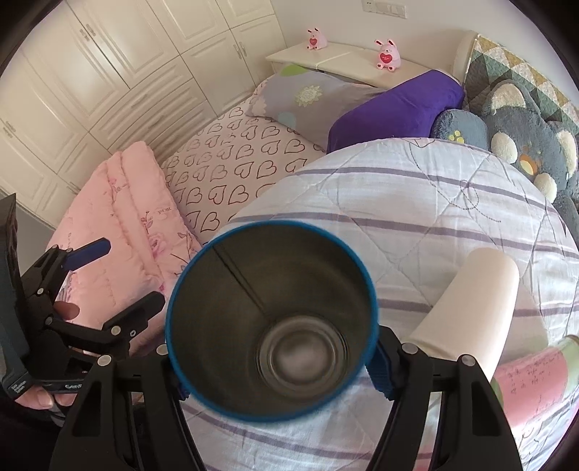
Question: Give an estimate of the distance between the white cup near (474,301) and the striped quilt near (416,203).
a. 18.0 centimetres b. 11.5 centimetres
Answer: b

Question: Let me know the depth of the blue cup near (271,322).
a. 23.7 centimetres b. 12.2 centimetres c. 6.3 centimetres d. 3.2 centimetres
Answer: b

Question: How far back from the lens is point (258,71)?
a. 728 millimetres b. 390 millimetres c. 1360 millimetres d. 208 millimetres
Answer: c

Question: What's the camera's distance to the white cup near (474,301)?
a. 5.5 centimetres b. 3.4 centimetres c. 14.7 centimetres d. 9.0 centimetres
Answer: d

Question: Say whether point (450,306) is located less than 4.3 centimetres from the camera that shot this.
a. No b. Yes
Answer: a

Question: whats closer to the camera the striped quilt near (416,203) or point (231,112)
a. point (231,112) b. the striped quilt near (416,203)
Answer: b

